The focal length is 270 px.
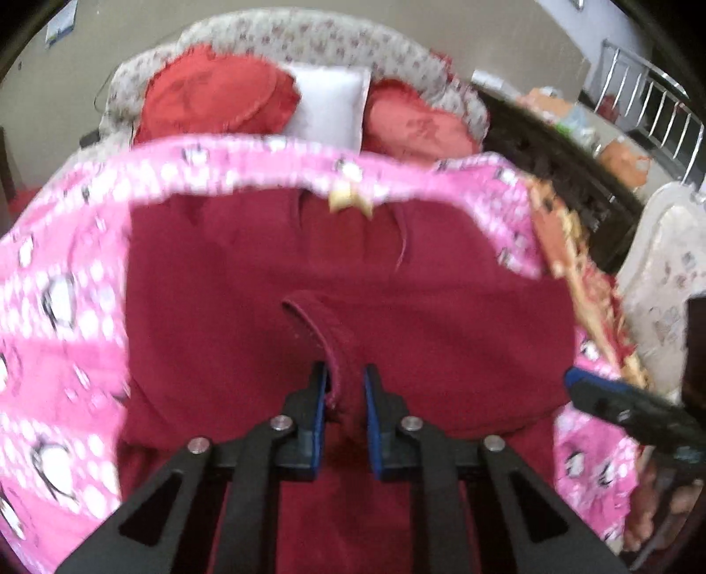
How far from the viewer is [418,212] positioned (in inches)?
8.96

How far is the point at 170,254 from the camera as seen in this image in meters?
0.16

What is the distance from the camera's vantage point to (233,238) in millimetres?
181

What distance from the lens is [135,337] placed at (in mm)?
131

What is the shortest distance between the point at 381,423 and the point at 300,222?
16.8 centimetres

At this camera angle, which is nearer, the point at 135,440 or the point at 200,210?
the point at 135,440

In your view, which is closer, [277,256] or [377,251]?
[277,256]

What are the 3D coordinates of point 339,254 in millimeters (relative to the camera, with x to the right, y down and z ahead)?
(-2, -35, 198)

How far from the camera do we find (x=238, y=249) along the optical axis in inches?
7.04

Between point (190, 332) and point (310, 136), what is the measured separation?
0.56 metres

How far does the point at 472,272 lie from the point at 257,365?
180 mm

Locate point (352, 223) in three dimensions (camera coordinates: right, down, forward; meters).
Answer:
(0.008, -0.062, 0.207)

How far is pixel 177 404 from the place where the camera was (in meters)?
0.13

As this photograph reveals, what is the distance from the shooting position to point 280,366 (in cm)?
15.2

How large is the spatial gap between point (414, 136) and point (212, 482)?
2.665 feet

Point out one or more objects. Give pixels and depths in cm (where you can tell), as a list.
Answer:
- maroon garment (344, 274): 19.0 cm
- bed (58, 247)

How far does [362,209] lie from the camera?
21.7 centimetres

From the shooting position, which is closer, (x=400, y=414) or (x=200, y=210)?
(x=400, y=414)
